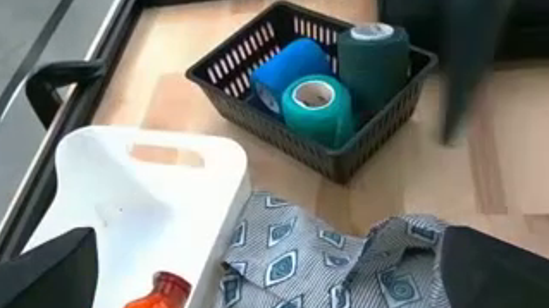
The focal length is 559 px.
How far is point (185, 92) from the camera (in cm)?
50.7
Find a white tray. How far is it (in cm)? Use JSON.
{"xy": [119, 187], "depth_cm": 39.9}
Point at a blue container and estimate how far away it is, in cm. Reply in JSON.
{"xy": [289, 66], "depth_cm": 42.3}
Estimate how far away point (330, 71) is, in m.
0.43
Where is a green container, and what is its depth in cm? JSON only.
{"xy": [372, 59], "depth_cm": 37.5}
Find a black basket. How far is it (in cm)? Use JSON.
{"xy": [363, 133], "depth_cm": 36.1}
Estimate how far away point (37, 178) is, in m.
0.45
